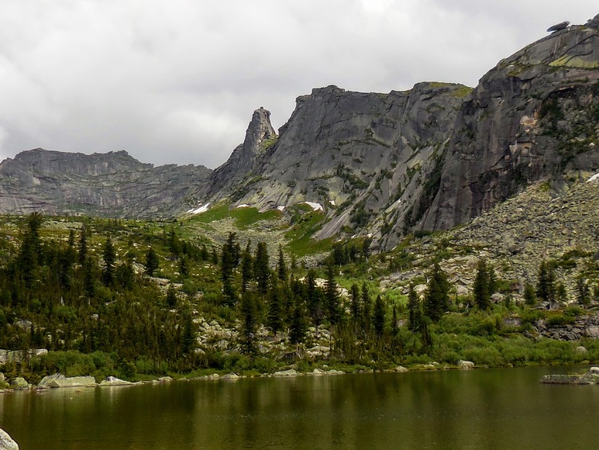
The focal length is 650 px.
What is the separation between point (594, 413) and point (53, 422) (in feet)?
160

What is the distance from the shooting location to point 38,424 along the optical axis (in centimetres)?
6245

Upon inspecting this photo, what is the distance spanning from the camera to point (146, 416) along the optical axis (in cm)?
6692

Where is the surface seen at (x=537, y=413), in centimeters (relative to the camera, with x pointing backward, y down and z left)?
(-5659, 1661, -2110)

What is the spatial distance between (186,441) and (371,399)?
32.1 metres

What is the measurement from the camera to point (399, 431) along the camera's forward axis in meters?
50.0

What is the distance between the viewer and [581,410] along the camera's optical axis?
57.1 metres

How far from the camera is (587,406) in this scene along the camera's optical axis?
6055 cm

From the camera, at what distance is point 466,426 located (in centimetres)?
5101

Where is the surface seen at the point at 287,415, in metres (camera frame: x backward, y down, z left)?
(-64.49, 18.44, 0.89)

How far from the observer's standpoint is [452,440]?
147 ft

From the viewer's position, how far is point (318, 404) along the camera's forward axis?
7410cm

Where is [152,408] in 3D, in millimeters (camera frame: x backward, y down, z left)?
(-74748, 20231, 16019)

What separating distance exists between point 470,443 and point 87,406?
51489 mm

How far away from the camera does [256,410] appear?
6971 centimetres
